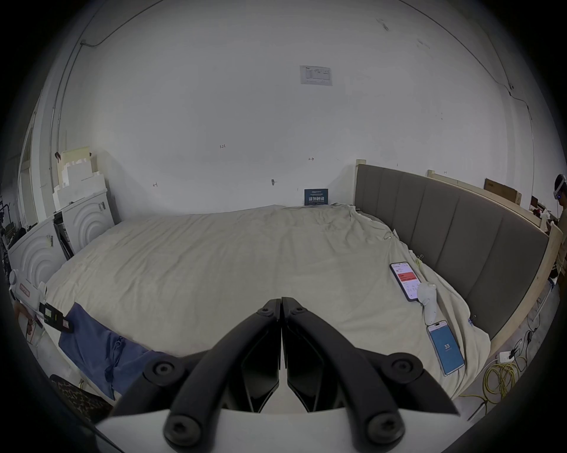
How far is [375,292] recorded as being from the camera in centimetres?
40.9

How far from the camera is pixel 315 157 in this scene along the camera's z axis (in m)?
1.089

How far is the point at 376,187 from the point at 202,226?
99.8 centimetres

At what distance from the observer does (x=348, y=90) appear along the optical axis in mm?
881

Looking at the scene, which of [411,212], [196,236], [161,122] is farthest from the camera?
[161,122]

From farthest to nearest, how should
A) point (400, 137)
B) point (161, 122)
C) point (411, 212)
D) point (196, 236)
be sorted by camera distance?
point (400, 137), point (161, 122), point (196, 236), point (411, 212)

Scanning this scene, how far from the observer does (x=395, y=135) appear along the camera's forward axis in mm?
1012

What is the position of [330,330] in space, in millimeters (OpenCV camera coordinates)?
(22, 47, 65)

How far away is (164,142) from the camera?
3.178 feet

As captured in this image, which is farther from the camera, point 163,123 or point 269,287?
point 163,123

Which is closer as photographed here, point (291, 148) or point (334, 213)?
point (334, 213)

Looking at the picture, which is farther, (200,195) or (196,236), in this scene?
(200,195)

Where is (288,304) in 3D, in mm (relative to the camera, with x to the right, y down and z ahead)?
(3, 46, 93)

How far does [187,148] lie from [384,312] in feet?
4.647

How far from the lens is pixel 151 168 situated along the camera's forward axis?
1.036m

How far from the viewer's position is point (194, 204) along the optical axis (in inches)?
46.42

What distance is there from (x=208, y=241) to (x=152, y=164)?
3.156 feet

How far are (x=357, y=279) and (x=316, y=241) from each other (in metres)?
0.260

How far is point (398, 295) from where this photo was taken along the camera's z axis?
1.255 ft

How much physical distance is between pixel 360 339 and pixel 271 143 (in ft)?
3.719

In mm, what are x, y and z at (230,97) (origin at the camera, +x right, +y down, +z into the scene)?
(-362, -886, 886)

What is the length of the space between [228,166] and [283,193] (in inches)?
17.46

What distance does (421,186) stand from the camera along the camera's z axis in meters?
0.468
